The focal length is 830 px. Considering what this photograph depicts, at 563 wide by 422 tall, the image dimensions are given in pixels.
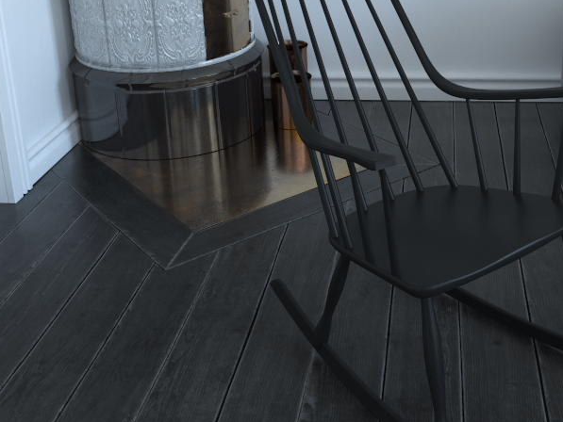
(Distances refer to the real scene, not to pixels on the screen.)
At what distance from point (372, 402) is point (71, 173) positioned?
64.6 inches

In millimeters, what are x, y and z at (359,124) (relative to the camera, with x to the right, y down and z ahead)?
(316, -346, 3342)

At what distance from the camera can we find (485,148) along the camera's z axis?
3058 millimetres

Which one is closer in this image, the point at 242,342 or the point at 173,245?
the point at 242,342

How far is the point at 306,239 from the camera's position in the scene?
254cm

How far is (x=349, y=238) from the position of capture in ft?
5.81

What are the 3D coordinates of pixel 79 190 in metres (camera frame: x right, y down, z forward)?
(-0.70, -0.07, 2.94)

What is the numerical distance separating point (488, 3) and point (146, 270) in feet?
5.99

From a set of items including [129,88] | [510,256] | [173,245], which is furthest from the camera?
[129,88]

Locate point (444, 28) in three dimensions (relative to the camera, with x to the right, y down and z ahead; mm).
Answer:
(687, -760, 3402)

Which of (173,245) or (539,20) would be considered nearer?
(173,245)

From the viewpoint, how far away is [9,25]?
9.14 feet

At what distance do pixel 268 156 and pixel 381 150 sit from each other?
0.42m

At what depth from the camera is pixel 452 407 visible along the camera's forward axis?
1.86 meters

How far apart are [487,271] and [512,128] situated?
1.75 meters

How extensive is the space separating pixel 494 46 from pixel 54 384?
2243 mm

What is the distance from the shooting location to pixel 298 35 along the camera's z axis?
139 inches

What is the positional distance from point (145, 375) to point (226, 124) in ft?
4.39

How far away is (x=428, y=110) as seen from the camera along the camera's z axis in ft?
11.3

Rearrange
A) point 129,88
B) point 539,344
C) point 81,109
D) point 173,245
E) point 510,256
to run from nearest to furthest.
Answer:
point 510,256, point 539,344, point 173,245, point 129,88, point 81,109

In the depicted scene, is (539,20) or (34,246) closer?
(34,246)

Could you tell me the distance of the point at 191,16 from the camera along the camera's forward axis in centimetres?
294

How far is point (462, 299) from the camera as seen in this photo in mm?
2178
